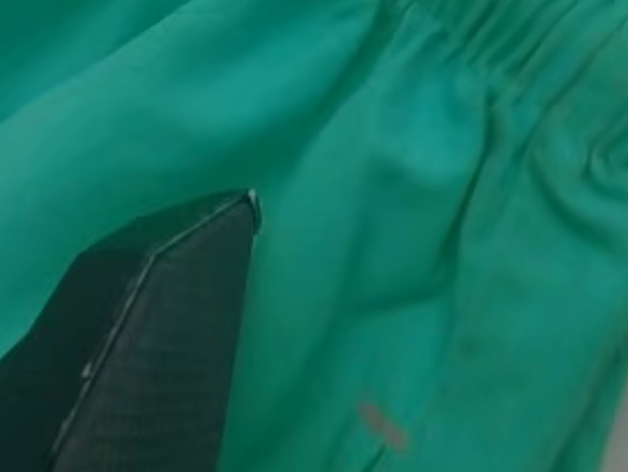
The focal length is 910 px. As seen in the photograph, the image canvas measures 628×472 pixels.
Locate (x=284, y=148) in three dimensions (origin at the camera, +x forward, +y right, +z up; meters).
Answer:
(0.114, -0.004, 0.011)

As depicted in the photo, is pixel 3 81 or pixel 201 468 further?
pixel 3 81

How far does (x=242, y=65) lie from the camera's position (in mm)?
114

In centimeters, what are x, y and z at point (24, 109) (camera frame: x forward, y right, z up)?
(11.6, -3.5, 1.6)

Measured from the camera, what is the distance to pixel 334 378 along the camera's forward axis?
0.354 feet

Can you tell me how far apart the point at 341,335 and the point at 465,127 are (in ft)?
0.095

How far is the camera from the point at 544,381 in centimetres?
9.8

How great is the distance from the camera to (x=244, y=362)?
0.354 ft

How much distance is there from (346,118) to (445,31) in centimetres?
1.7

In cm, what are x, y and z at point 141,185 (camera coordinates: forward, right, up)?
(11.0, -2.0, 0.6)

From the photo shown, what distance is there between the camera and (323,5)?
116 millimetres

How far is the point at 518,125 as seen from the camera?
0.108 m

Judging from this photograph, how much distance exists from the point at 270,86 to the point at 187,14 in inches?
0.54

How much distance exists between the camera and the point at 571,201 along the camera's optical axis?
0.102m

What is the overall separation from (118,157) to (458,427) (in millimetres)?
49

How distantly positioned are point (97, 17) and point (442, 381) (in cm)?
6.8

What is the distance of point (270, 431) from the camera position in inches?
4.23

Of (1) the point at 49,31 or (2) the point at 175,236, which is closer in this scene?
(2) the point at 175,236

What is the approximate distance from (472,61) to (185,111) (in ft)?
0.117

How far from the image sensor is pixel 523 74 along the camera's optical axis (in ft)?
0.353
